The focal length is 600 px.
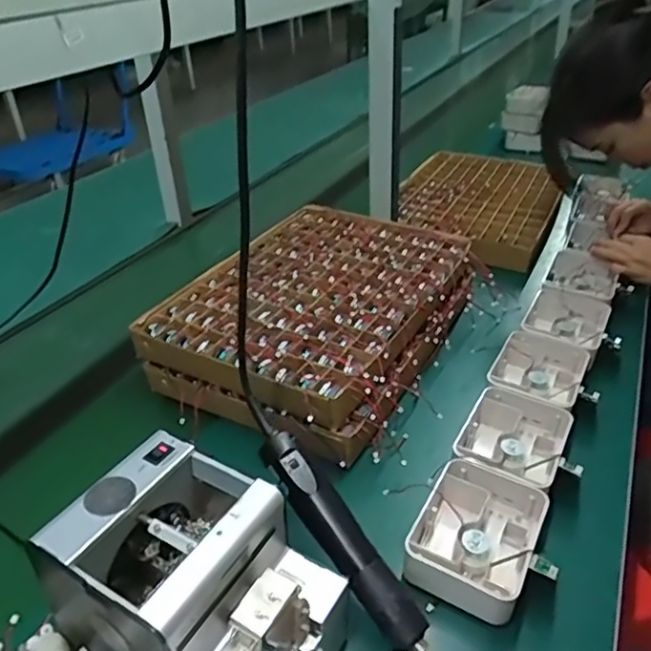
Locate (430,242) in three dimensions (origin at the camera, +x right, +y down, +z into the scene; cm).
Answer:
(15.2, -12.0, 86.6)

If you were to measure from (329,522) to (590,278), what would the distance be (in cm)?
60.5

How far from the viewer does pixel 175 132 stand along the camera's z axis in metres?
1.107

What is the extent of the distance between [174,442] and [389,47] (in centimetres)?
63.1

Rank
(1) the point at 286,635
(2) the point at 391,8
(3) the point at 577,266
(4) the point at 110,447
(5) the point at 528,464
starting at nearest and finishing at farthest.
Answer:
(1) the point at 286,635
(5) the point at 528,464
(4) the point at 110,447
(2) the point at 391,8
(3) the point at 577,266

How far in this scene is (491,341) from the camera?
869 mm

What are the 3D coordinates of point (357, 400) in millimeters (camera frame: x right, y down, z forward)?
(32, 75, 594)

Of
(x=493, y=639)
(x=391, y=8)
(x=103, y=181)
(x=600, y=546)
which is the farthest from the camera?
(x=103, y=181)

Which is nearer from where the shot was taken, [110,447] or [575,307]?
[110,447]

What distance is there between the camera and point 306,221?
0.959m

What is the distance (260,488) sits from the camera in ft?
1.400

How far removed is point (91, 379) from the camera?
0.717 metres

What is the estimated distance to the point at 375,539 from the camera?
61.9 cm

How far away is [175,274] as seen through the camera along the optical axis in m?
1.193

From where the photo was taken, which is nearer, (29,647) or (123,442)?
(29,647)

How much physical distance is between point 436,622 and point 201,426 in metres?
0.335

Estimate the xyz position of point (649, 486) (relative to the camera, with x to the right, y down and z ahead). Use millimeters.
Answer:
(760, 377, 1397)

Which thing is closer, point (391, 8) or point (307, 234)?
point (391, 8)

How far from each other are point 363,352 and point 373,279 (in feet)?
0.564

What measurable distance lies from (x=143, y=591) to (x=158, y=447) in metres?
0.115

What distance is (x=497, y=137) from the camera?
1637mm

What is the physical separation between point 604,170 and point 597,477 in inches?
30.54

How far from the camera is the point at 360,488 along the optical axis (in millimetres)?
623
